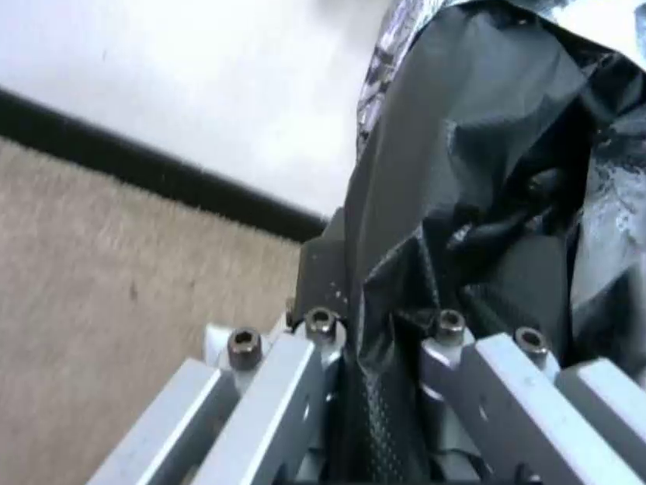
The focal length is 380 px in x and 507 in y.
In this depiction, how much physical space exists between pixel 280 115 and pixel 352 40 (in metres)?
0.122

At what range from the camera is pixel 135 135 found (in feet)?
1.672

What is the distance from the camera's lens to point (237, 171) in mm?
565

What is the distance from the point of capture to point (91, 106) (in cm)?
47.9

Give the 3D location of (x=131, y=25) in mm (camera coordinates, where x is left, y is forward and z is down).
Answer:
(220, 435, -187)

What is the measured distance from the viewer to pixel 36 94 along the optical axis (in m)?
0.461

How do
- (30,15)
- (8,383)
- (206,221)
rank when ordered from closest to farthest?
(8,383)
(30,15)
(206,221)

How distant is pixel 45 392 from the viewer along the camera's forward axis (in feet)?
1.162

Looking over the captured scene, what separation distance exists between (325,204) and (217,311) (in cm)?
22.2

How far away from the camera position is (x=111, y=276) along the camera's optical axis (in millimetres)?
450

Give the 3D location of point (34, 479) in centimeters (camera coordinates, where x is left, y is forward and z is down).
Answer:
(24.2, 31.9, 14.9)

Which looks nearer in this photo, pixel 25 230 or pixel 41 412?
pixel 41 412

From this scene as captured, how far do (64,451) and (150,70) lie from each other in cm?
32.6

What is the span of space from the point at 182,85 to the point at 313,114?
0.567 ft

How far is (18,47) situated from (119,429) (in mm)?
343

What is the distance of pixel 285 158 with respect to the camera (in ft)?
1.853

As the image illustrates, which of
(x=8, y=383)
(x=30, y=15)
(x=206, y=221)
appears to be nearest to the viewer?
(x=8, y=383)

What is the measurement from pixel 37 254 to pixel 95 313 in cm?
8.3

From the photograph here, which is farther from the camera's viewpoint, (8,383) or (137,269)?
(137,269)

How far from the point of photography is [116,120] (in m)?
0.493

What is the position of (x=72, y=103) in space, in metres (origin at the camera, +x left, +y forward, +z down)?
(0.313, 0.473, -0.130)

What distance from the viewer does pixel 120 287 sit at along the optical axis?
0.448 m
